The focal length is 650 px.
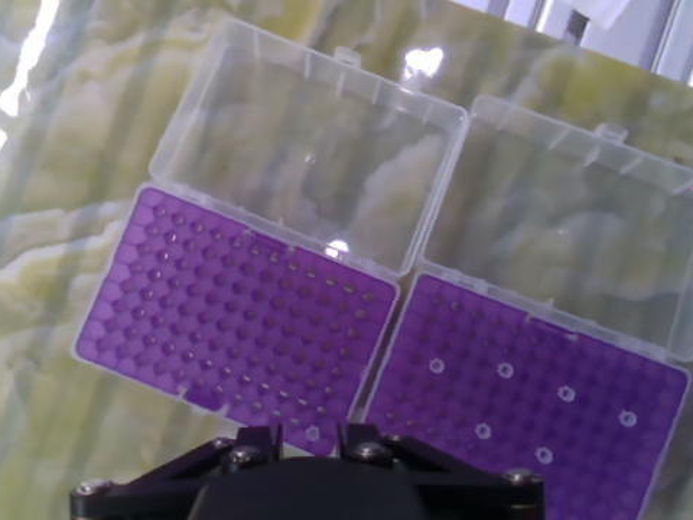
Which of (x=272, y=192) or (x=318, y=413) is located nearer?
(x=318, y=413)

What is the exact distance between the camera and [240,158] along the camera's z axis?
1.057ft

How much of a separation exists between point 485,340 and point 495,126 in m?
0.111

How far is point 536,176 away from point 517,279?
0.051m

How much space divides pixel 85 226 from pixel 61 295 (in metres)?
0.037

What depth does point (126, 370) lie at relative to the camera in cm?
27.6

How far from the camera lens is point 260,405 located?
275mm

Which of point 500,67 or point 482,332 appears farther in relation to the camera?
point 500,67

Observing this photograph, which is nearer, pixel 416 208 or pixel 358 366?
pixel 358 366

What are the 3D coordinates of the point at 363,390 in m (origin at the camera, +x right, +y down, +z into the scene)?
(0.007, 0.056, 0.280)

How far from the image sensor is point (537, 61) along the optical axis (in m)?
0.325

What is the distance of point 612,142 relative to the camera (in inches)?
12.70

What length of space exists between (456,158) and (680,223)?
11.1 cm

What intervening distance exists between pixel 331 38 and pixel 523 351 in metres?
0.176

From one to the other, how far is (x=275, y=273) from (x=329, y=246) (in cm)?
5.1

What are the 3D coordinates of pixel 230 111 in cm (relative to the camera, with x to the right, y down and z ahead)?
(-5.8, -7.4, 32.3)

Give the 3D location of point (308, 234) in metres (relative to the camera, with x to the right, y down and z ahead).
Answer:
(-0.019, -0.013, 0.321)

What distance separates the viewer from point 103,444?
31.8cm

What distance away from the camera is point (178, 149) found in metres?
0.322

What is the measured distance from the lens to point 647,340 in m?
0.321

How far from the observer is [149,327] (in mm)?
276
